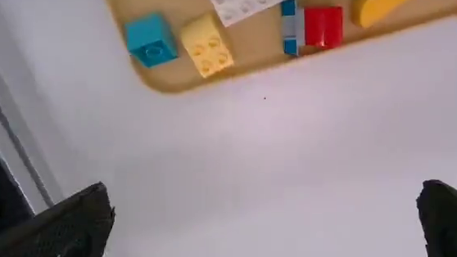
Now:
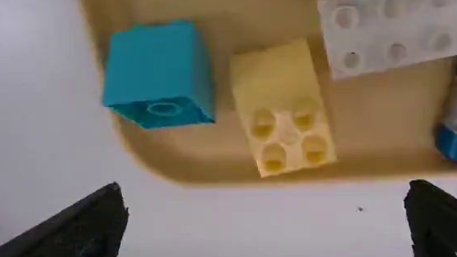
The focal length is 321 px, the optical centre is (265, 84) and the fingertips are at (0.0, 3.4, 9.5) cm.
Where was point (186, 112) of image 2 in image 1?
[164, 52]
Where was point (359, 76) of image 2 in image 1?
[235, 23]
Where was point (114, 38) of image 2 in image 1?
[126, 24]
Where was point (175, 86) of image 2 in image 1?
[157, 36]
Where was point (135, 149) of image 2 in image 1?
[145, 80]
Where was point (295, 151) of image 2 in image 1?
[214, 60]
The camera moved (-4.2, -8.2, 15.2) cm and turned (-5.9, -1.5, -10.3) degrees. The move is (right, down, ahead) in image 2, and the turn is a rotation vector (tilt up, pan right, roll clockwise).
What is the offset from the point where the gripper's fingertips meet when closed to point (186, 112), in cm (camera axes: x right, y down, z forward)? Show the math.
In image 1: (164, 52)
Lens distortion: small
With the camera's turn undone = (164, 52) rotated by (5.9, 1.5, 10.3) degrees = (182, 2)
Disparity in y = 2 - 112 = -110 px
Pixels from centre = 2 - 84 = -82 px
Depth = (focal length * move down - pixels from centre * move ahead) / disparity = (321 * (-8.2) - (-82) * 15.2) / (-110) = (-2632.2 - (-1246.4)) / (-110) = -1385.8 / (-110) = 12.6 cm
Right of the camera = (x - centre x) * depth / focal length = (186 - 265) * 12.6 / 321 = -3.1 cm
Down from the camera = (y - centre y) * depth / focal length = (112 - 84) * 12.6 / 321 = 1.1 cm
From the fingertips = (right, down, depth) - fingertips = (-3.1, 1.1, 12.6) - (0.0, 3.4, 9.5) = (-3.1, -2.3, 3.1) cm
Between the fingers? no
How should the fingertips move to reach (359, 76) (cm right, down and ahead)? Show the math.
In image 1: (235, 23)
Lens distortion: small
With the camera's turn undone = (235, 23) rotated by (5.9, 1.5, 10.3) degrees = (257, -16)
Disparity in x = 257 - 359 = -102 px
Pixels from centre = 257 - 265 = -8 px
Depth = (focal length * move right - pixels from centre * move ahead) / disparity = (321 * (-4.2) - (-8) * 15.2) / (-102) = (-1348.2 - (-121.6)) / (-102) = -1226.6 / (-102) = 12.0 cm
Right of the camera = (x - centre x) * depth / focal length = (359 - 265) * 12.0 / 321 = 3.5 cm
Down from the camera = (y - centre y) * depth / focal length = (76 - 84) * 12.0 / 321 = -0.3 cm
From the fingertips = (right, down, depth) - fingertips = (3.5, -0.3, 12.0) - (0.0, 3.4, 9.5) = (3.5, -3.7, 2.5) cm
Between the fingers? no
